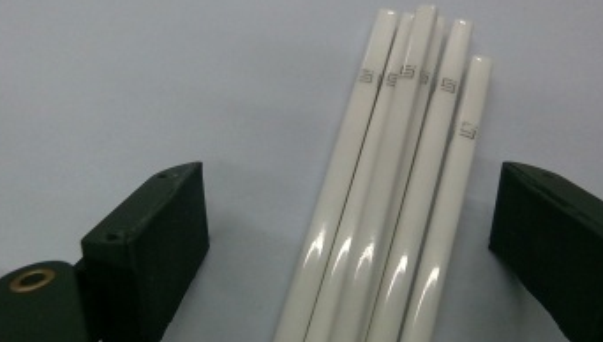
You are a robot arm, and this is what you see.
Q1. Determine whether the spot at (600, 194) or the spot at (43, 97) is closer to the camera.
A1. the spot at (600, 194)

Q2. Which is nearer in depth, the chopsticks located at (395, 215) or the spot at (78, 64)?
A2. the chopsticks located at (395, 215)

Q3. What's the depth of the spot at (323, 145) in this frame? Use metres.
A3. 0.116 m

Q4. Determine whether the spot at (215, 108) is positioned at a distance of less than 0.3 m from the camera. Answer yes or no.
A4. yes

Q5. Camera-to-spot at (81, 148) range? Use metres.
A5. 0.119 m

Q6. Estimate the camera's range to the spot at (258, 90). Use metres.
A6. 0.126 m

